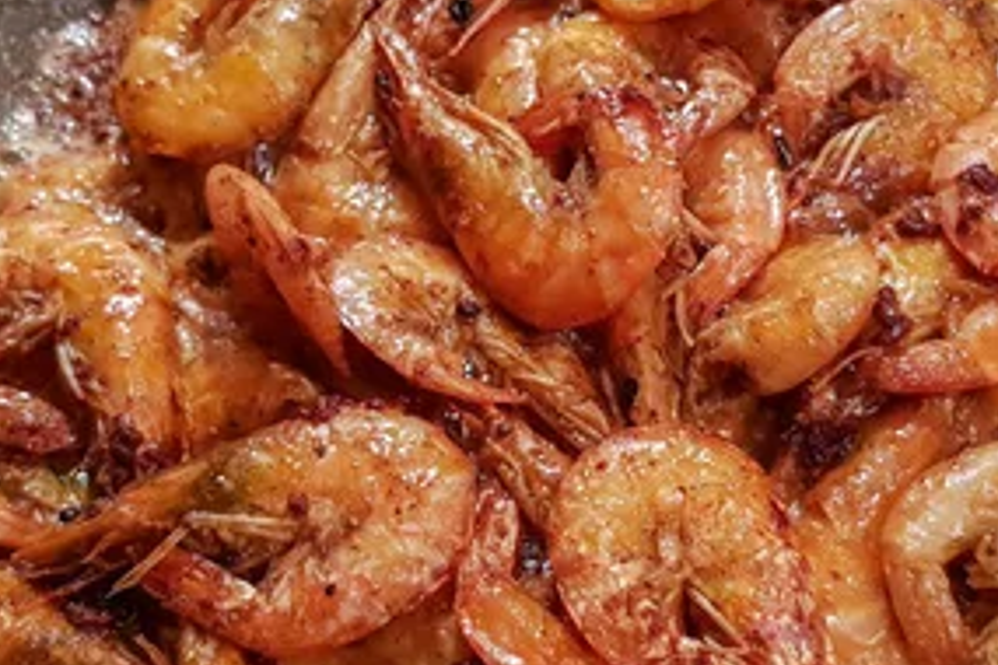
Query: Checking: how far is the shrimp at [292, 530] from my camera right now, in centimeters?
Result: 34.9 cm
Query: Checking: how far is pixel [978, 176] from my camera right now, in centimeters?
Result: 37.1 cm
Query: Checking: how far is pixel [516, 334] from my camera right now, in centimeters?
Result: 37.4 cm
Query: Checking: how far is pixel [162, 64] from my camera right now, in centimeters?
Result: 40.0 cm
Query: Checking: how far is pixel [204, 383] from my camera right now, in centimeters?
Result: 37.8 cm
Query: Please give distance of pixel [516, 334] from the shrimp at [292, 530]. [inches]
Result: 2.2 in
